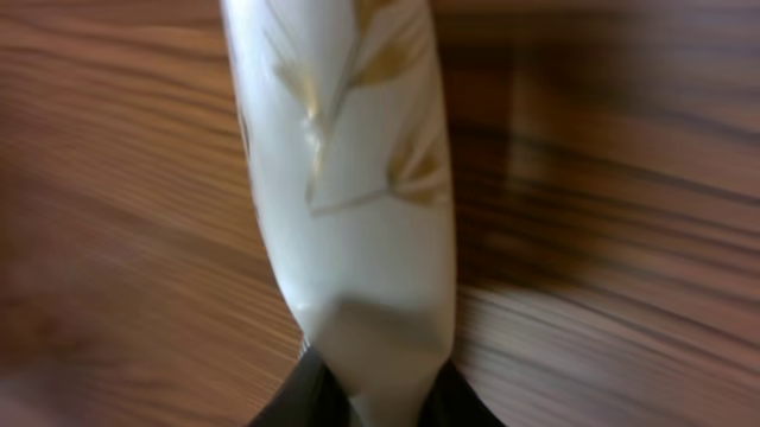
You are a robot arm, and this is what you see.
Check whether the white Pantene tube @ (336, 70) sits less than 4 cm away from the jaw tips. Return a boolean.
false

